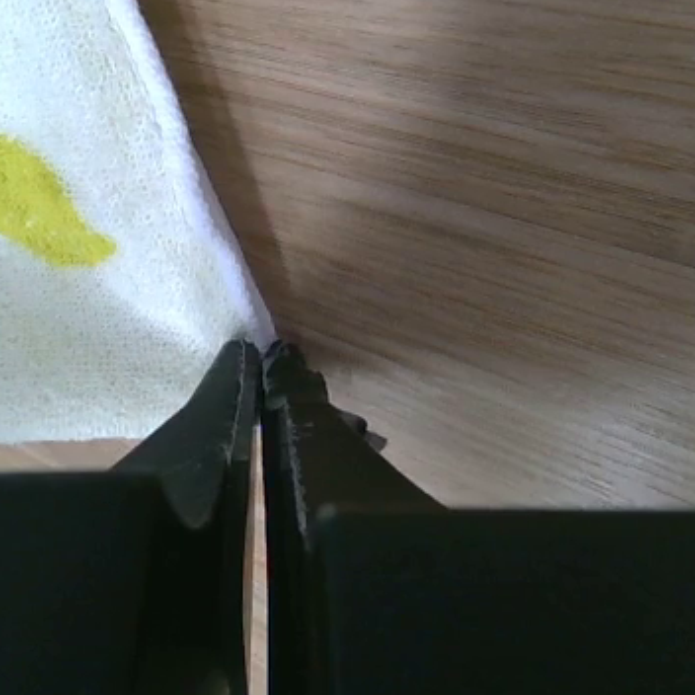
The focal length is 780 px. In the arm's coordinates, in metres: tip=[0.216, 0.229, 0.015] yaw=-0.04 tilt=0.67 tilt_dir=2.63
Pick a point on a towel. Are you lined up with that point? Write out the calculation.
Towel: at (30, 277)
Going straight down, the gripper lands at: (279, 344)
Gap right in the picture ≈ -0.050 m
Gap up in the picture ≈ 0.007 m
Picture right, in the arm's axes = (cos(yaw), sin(yaw)) = (cos(-0.04), sin(-0.04)) = (0.999, -0.040)
Picture up, in the arm's axes = (-sin(yaw), cos(yaw)) = (0.040, 0.999)
Move = gap right · picture right + gap up · picture up = -0.050 · (0.999, -0.040) + 0.007 · (0.040, 0.999) = (-0.050, 0.009) m
Goal = tip + move = (0.216, 0.229) + (-0.050, 0.009) = (0.166, 0.238) m
Length of the move = √((-0.050)² + 0.009²) = 0.051 m
Lined up (within 0.02 m)? 0.051 ≥ 0.02, so no
